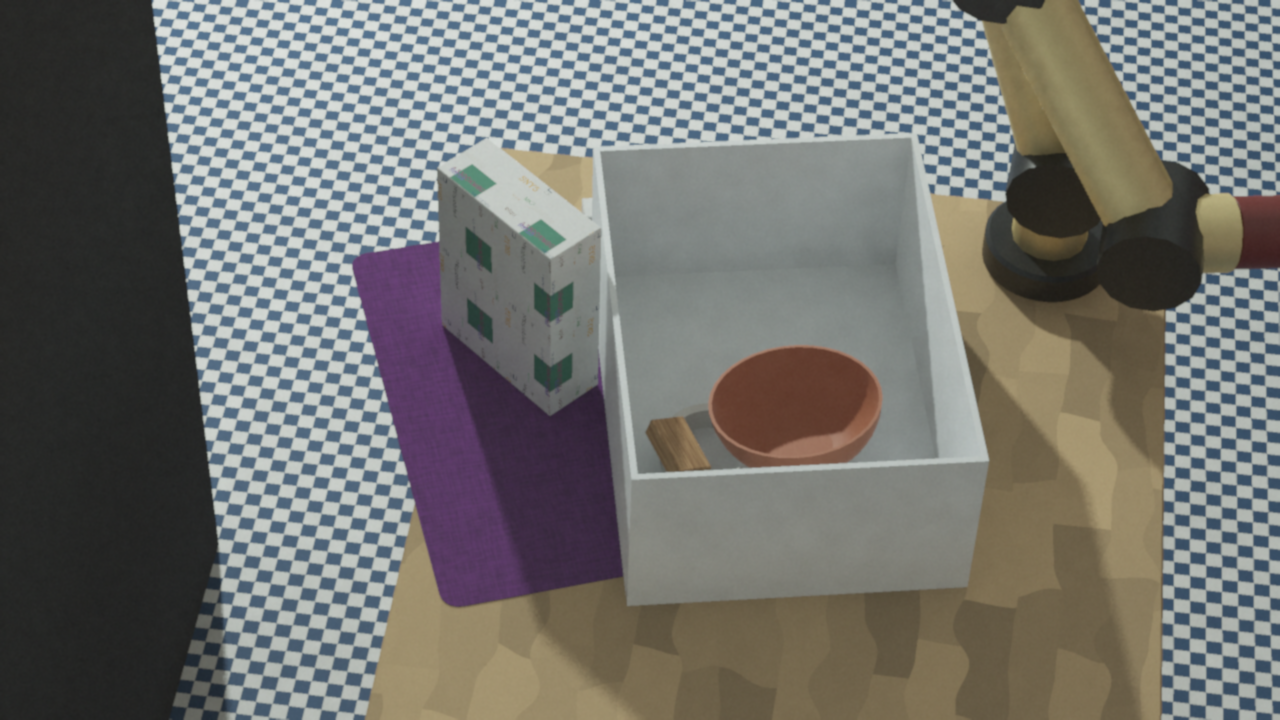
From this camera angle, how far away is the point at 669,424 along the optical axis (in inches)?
105.59

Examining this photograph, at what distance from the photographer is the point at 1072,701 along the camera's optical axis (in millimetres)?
2555

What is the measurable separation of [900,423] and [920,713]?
0.323 metres

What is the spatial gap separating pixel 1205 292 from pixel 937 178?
0.389 metres

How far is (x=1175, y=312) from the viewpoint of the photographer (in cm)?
384.4

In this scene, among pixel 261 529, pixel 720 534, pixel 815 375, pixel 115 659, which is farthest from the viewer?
pixel 261 529

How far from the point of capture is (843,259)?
288.5 cm

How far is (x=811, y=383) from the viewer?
2725 mm

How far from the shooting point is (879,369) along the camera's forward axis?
9.194 feet

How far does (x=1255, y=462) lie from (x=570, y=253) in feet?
4.430

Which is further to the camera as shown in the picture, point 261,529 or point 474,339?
point 261,529

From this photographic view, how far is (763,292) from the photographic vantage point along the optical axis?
2866 millimetres

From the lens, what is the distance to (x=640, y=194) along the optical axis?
9.174 feet

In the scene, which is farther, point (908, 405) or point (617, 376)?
point (908, 405)

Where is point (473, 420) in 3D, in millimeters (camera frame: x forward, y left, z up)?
(2750, 153, -55)

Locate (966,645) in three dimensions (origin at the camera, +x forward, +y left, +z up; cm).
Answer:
(259.2, -28.2, -24.7)

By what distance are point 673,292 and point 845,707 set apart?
500 millimetres
